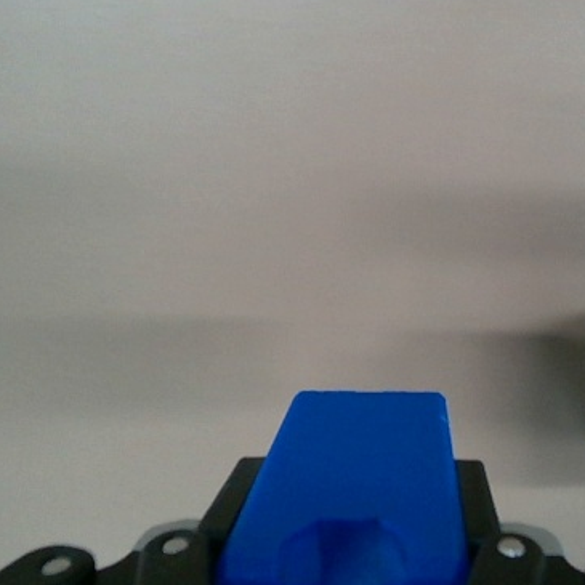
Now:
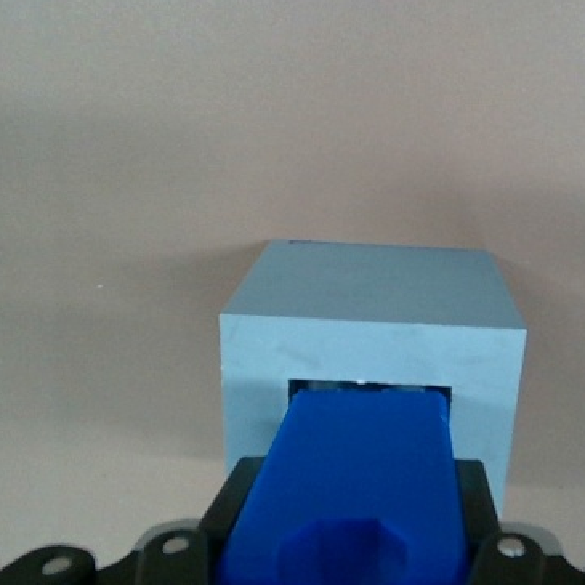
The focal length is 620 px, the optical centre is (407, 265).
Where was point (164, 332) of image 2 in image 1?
[505, 379]
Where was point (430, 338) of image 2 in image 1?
out of view
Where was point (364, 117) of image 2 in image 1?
out of view
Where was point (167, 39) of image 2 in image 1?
[531, 152]
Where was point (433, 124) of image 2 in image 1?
out of view
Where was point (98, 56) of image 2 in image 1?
[477, 169]
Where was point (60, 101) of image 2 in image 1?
[443, 205]
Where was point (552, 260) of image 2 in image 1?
out of view
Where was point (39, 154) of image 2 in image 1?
[422, 247]
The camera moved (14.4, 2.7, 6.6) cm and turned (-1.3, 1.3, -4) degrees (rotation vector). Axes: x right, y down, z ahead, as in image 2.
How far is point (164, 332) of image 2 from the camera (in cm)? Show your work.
Same point in image 1: (505, 379)
Lens distortion: small
Corrected for the turn = (505, 379) rotated by (1.3, -1.3, 4) degrees = (483, 370)
Disparity in x = 483 − 164 = 319 px
Pixels from centre = 483 − 407 = 76 px
Depth = (focal length × move right − pixels from centre × move ahead) / disparity = (620 × 14.4 − 76 × 6.6) / 319 = (8928 − 501.6) / 319 = 8426.4 / 319 = 26.4 cm
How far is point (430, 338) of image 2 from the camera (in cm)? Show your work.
Same point in image 1: out of view, so can't triangulate
Depth by eye ≈ 17.9 cm
